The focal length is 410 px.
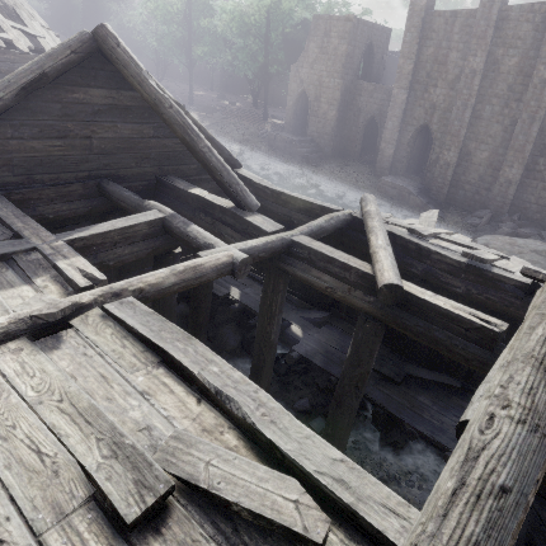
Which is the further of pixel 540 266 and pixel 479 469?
pixel 540 266

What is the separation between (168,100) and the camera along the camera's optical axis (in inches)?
333

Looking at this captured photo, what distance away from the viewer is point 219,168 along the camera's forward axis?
29.0 ft

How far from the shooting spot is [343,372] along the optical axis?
8.38 metres

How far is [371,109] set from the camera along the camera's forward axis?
31972mm

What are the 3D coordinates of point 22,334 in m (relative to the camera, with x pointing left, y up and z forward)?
(2.78, -0.67, 4.81)

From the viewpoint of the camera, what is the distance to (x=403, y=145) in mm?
29871

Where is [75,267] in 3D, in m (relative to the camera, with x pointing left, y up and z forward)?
(2.82, 0.11, 6.09)

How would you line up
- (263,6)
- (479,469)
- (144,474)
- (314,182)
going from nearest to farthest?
(479,469) < (144,474) < (314,182) < (263,6)

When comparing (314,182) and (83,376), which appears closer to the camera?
(83,376)

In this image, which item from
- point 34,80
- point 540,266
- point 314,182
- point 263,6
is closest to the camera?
point 34,80

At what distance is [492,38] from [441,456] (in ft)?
81.9

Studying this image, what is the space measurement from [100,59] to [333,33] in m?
28.5

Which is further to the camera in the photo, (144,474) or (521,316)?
(521,316)

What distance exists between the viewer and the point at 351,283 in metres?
7.61

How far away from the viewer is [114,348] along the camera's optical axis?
4.76 m

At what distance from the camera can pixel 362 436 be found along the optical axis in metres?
10.8

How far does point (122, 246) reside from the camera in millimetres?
7747

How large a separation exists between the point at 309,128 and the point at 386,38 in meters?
10.1

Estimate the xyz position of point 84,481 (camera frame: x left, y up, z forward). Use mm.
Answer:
(1447, -1606, 3364)

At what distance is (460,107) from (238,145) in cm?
1897

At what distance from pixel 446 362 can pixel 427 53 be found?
2537 centimetres

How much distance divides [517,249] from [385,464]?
1329cm
